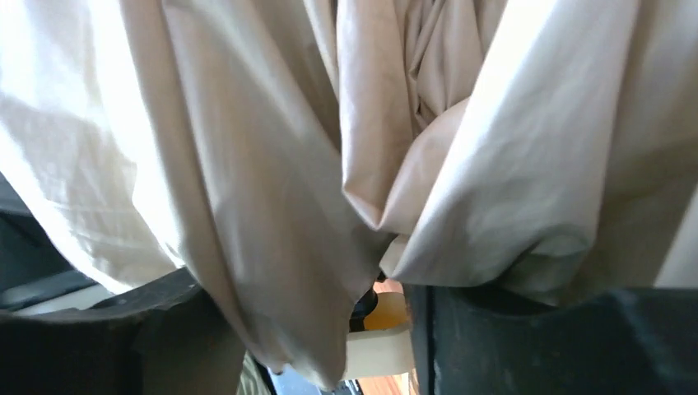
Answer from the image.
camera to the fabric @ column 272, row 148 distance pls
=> around 0.080 m
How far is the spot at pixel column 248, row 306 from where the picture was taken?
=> around 0.090 m
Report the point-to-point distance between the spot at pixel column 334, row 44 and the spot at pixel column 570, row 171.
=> around 0.052 m
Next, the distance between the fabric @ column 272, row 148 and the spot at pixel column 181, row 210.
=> around 0.024 m
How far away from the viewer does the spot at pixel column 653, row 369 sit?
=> around 0.030 m
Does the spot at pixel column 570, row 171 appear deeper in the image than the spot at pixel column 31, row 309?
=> nope
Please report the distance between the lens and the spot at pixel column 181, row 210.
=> around 0.077 m
